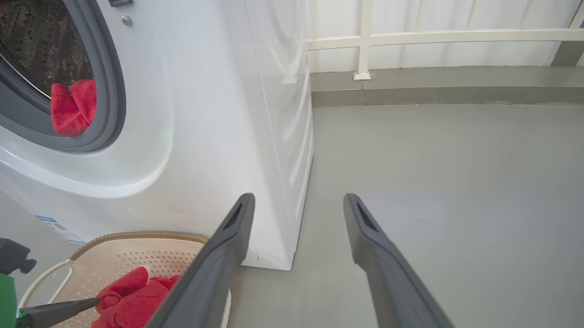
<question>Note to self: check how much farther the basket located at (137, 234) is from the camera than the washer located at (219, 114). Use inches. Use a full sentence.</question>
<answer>Subtracting the depth of the washer located at (219, 114) from that of the basket located at (137, 234) gives 6.8 inches.</answer>
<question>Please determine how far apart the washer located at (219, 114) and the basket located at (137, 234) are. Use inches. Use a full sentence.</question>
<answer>The washer located at (219, 114) and the basket located at (137, 234) are 12.0 inches apart.</answer>
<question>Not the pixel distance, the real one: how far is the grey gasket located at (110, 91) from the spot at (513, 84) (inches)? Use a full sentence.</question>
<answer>The spot at (513, 84) lies at a distance from the grey gasket located at (110, 91) of about 48.6 inches.</answer>
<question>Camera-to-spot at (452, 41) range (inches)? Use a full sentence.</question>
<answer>From the lens, the spot at (452, 41) is about 34.3 inches away.</answer>
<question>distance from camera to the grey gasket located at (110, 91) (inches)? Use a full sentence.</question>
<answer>By my estimate, the grey gasket located at (110, 91) is 9.4 inches from the camera.</answer>
